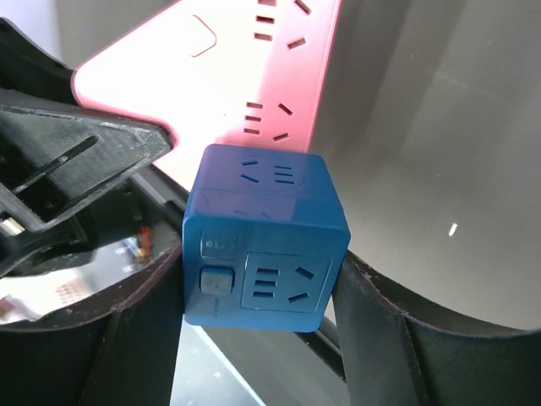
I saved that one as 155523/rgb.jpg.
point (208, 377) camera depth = 42.7 cm
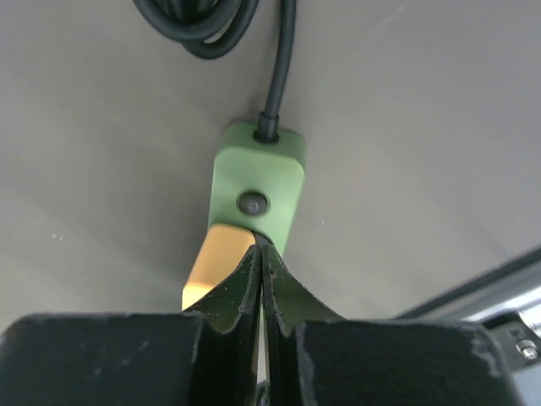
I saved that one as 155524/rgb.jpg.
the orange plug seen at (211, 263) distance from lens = 16.5 cm
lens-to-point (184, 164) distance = 19.6 cm
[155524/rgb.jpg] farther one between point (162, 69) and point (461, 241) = point (461, 241)
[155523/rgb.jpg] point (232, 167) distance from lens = 13.6 cm
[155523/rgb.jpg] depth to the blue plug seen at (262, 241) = 11.4 cm
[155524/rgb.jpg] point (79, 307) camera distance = 29.0 cm
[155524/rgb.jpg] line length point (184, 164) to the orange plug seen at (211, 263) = 6.5 cm
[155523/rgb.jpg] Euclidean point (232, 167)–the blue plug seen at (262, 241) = 3.8 cm
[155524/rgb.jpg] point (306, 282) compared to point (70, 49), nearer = point (70, 49)
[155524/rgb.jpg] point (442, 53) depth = 15.2 cm
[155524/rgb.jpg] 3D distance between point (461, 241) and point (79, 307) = 31.2 cm
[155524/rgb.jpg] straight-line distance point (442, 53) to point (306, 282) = 17.1 cm
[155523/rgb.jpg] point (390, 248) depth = 20.5 cm
